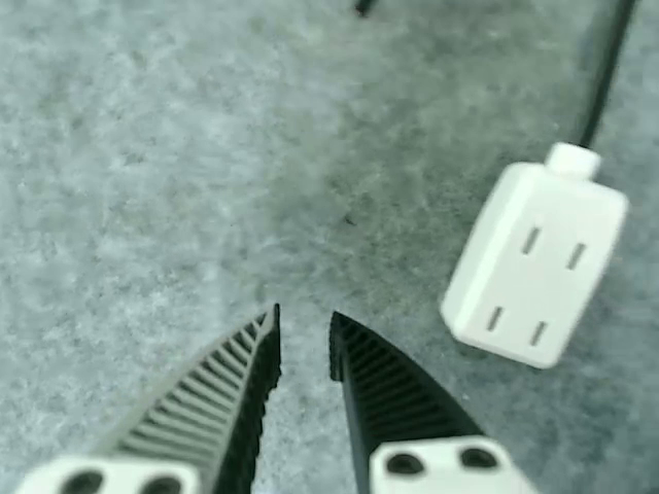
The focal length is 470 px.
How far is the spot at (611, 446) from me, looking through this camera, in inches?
5.1 inches or so.
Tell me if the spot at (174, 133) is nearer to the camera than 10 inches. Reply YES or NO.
YES.
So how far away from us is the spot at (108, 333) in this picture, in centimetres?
12.9 centimetres, roughly.
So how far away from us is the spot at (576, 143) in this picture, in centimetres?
11.8 centimetres or so.
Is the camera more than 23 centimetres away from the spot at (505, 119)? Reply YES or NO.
NO.
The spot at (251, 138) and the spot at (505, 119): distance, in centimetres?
6.4 centimetres or so.
